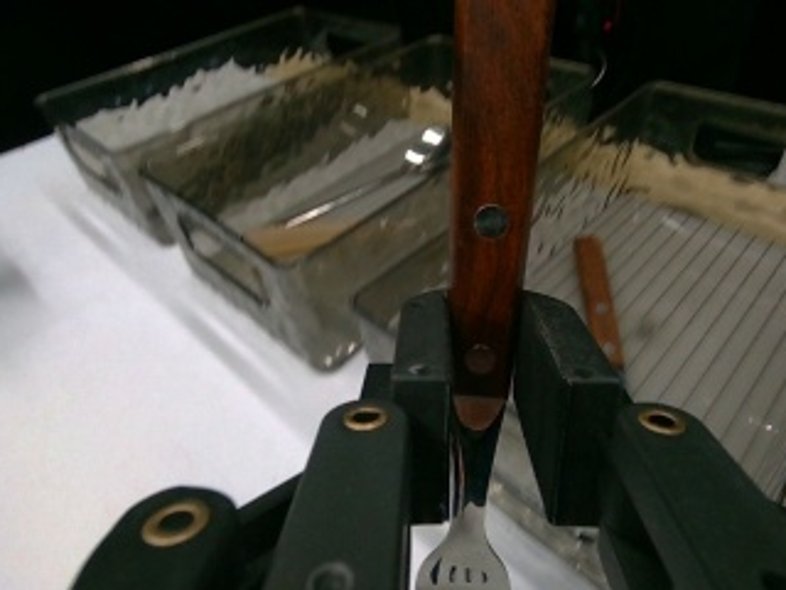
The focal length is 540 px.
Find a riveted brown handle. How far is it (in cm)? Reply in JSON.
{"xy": [504, 28], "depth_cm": 7.0}
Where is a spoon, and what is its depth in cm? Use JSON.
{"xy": [428, 153], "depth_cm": 41.5}
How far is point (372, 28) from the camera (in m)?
0.48
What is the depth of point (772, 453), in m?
0.23
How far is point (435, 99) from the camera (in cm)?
46.6
